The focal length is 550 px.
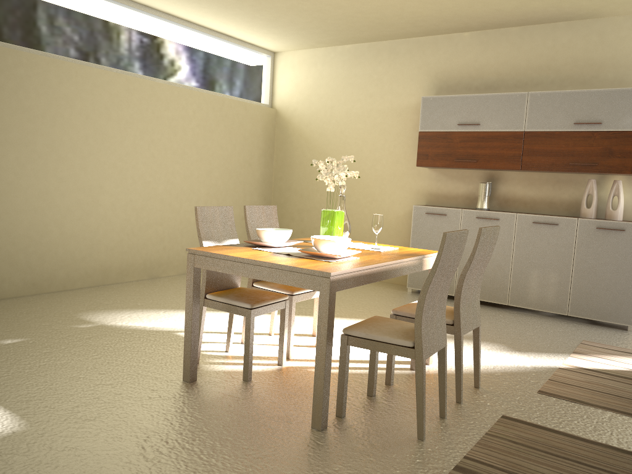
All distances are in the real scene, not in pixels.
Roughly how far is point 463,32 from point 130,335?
481 centimetres

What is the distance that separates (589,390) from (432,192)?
3.40 m

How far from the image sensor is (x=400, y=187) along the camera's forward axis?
6.74 m

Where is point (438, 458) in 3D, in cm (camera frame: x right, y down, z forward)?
(56, 101, 248)

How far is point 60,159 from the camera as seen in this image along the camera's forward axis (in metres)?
5.21

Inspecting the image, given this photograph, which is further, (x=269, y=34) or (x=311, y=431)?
(x=269, y=34)

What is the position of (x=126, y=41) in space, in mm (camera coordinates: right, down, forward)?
(-2003, -2075, 5795)

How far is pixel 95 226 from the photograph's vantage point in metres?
5.59

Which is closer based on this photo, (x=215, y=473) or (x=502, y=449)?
(x=215, y=473)

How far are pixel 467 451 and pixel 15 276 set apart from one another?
4250 mm

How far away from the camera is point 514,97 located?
18.4 feet

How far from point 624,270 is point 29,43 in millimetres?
5862

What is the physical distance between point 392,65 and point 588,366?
4.22 meters

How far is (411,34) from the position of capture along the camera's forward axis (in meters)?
6.40

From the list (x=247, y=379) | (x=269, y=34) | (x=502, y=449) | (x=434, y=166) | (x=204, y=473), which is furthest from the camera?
(x=269, y=34)

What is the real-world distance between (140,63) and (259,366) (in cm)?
395

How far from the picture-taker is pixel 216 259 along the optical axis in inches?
119

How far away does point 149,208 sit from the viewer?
6.13 meters

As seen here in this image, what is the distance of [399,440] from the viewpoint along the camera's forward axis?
2.63 metres

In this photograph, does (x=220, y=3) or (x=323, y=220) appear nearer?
(x=323, y=220)

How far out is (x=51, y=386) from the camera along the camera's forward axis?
304 cm

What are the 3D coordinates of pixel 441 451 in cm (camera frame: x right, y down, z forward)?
(59, 100, 255)

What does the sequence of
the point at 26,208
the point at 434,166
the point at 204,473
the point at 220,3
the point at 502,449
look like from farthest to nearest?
1. the point at 434,166
2. the point at 220,3
3. the point at 26,208
4. the point at 502,449
5. the point at 204,473
